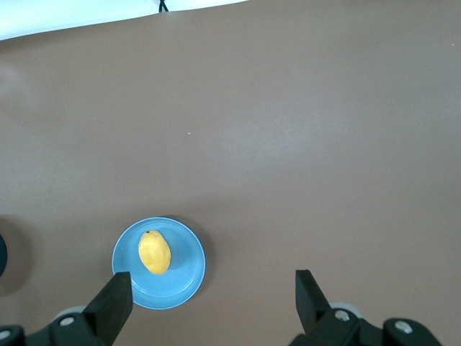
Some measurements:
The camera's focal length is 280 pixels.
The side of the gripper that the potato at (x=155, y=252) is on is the left.
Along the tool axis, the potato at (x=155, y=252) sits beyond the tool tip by 38.5cm.
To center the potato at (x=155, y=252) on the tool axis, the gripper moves 14.1cm left and 14.4cm down.
